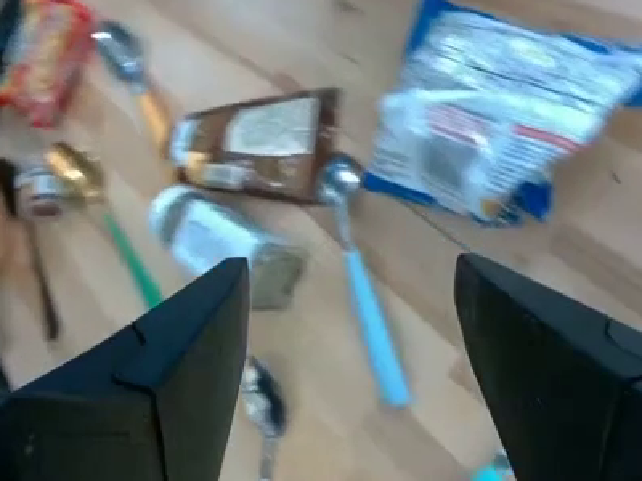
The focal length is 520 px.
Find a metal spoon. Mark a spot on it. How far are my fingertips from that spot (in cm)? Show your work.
Where the fingertips would meet: at (364, 284), depth ~ 10.9 cm
Metal spoon: at (342, 172), depth ~ 32.9 cm
Forward = object depth - fingertip depth = 32.9 - 10.9 = 22.0 cm
Right of the fingertips ~ 0.8 cm
Down from the fingertips ~ -3.3 cm
Distance = sqrt(forward**2 + right**2 + down**2) = sqrt(22.0**2 + 0.8**2 + (-3.3)**2) = 22.3 cm
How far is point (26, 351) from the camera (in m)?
0.489
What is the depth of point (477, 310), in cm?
9.5
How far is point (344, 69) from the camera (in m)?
0.349
